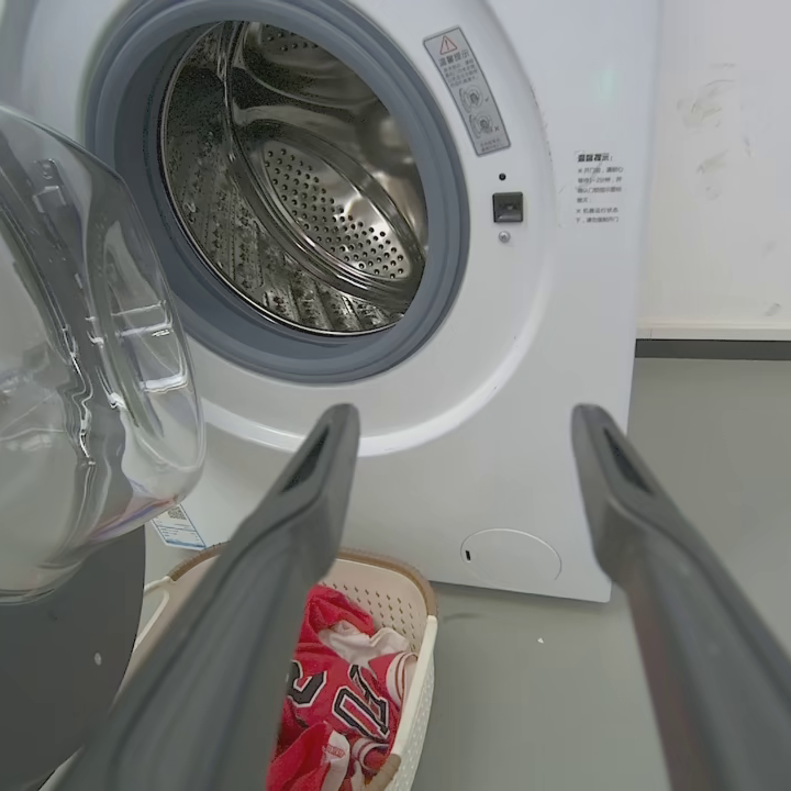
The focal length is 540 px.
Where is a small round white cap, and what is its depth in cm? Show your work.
Pixel: (509, 554)
Endpoints: (463, 552), (560, 568)
Size in the image = √((560 - 463)² + (568 - 552)²) = 98 px
Actual size ≈ 11.1 cm
Depth = focal length × actual size / size in the image = 540 × 11.1 / 98 = 61.2 cm
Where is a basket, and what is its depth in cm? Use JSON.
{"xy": [405, 593], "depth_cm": 55.7}
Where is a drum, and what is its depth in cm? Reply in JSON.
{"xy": [304, 186], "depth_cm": 82.4}
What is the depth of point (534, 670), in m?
0.596
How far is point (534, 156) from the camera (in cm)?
37.5
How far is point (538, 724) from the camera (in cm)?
55.0
